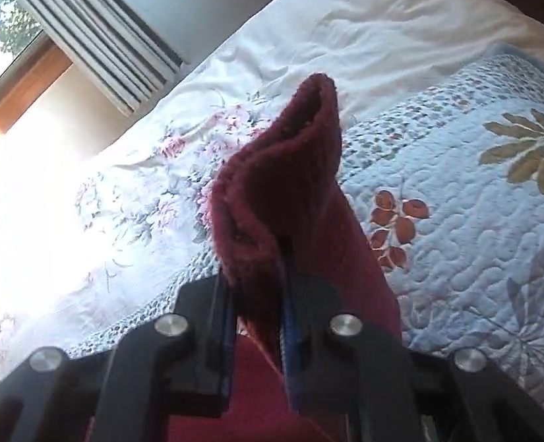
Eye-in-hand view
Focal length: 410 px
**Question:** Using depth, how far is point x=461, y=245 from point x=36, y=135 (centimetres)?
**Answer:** Roughly 198.4 cm.

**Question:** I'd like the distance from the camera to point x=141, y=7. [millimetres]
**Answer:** 1485 mm.

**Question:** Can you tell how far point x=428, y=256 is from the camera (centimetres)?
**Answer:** Close to 33.0 cm.

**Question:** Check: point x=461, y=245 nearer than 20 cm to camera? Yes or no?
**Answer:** no

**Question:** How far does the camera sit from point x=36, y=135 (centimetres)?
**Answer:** Roughly 173.8 cm from the viewpoint.

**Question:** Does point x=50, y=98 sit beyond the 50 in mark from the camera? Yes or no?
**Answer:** yes

